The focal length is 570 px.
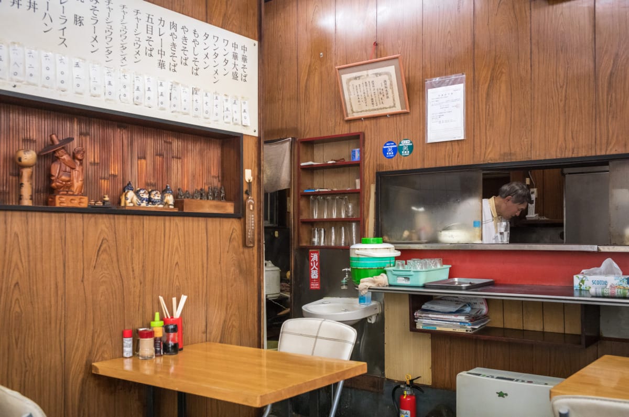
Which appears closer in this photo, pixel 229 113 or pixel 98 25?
pixel 98 25

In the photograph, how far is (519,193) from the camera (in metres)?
4.04

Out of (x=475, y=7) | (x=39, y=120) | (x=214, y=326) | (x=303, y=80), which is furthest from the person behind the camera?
(x=303, y=80)

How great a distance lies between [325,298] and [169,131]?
2179 mm

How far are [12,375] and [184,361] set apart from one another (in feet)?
2.26

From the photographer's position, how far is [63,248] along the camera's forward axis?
2.54 m

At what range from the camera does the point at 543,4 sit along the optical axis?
3805 mm

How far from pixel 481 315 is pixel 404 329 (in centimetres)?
67

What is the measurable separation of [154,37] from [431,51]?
220 centimetres

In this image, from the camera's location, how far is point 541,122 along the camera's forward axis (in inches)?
149

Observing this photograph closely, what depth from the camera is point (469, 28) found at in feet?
13.5

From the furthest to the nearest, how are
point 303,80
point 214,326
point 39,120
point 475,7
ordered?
point 303,80 → point 475,7 → point 214,326 → point 39,120

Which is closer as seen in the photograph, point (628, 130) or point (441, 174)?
point (628, 130)

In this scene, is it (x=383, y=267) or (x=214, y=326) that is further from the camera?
(x=383, y=267)

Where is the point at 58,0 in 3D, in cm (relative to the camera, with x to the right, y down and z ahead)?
(-114, -93, 256)

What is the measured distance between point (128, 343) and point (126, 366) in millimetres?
205

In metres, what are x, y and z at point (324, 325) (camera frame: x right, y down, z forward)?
(0.05, 0.58, 2.84)

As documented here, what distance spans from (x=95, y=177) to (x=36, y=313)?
0.73 metres

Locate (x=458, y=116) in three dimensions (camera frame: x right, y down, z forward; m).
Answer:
(1.04, -0.66, 4.14)

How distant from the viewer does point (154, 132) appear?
3.12m

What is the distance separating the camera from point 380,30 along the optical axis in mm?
4586

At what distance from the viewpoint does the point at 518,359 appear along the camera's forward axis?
12.8 ft

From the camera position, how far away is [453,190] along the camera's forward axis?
4.14 metres
